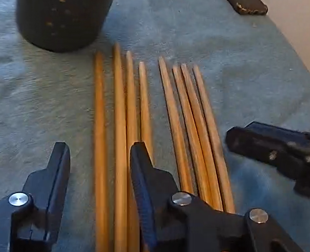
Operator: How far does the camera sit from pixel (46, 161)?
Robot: 14.1 cm
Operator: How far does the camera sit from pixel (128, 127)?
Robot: 17.1 cm
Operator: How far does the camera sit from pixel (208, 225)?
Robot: 7.4 cm
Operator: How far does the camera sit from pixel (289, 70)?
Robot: 31.0 cm
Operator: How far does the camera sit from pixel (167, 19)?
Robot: 25.0 cm
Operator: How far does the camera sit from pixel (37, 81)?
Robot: 16.0 cm
